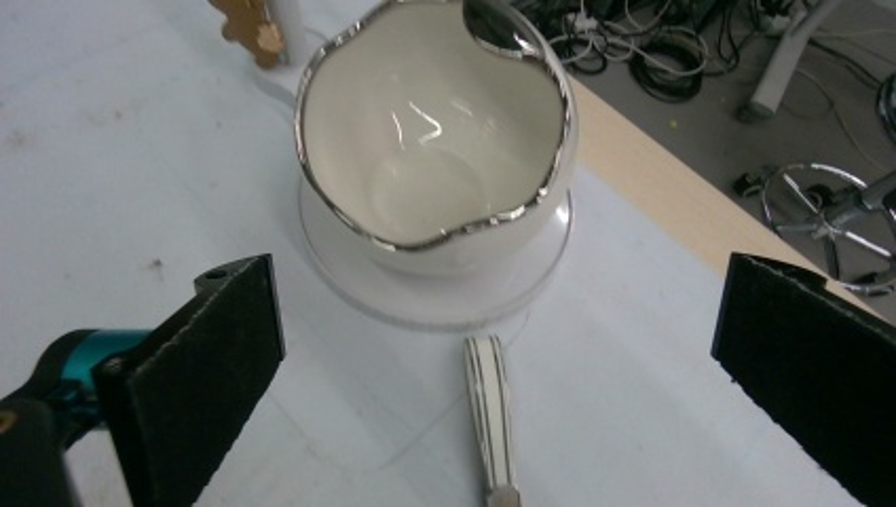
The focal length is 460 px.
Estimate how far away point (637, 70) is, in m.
1.308
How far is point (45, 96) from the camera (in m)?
0.292
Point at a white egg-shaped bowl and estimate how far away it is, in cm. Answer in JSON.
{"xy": [436, 123], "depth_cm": 27.4}
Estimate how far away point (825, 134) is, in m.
1.286
